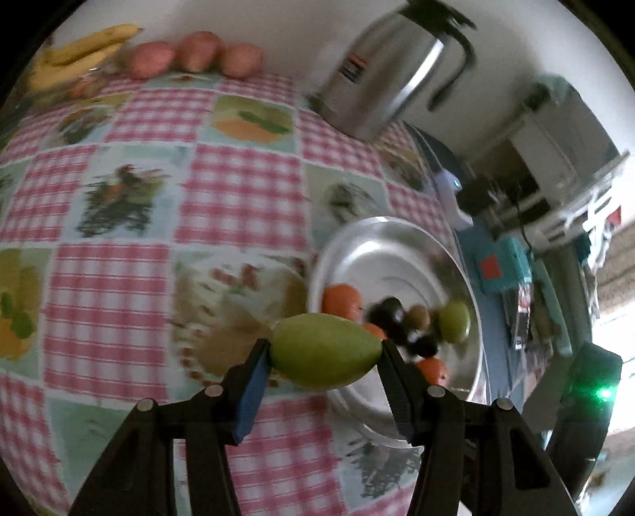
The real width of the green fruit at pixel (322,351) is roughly 0.047 meters.
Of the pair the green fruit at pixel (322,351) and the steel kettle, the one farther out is the steel kettle.
